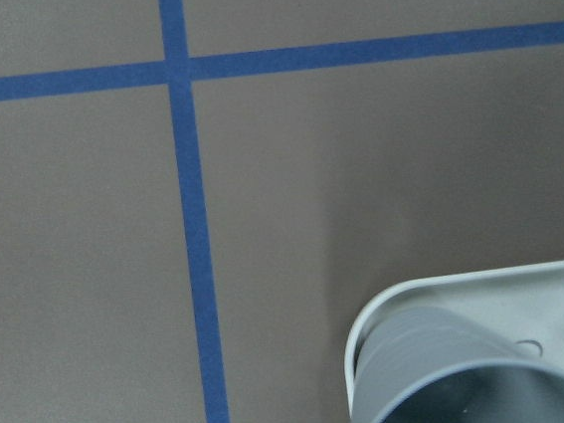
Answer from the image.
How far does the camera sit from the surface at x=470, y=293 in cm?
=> Its depth is about 19.8 centimetres.
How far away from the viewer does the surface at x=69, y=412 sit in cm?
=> Close to 20.1 centimetres.
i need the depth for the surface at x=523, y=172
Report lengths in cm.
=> Depth: 20.2 centimetres.
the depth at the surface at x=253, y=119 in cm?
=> Somewhere near 20.0 centimetres.
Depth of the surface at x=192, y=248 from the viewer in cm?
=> Around 20.0 centimetres.
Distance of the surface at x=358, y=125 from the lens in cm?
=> I'd estimate 20.1 centimetres.
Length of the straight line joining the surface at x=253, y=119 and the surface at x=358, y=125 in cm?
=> approx 4.6 centimetres
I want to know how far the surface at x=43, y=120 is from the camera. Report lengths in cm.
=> Depth: 19.8 centimetres.
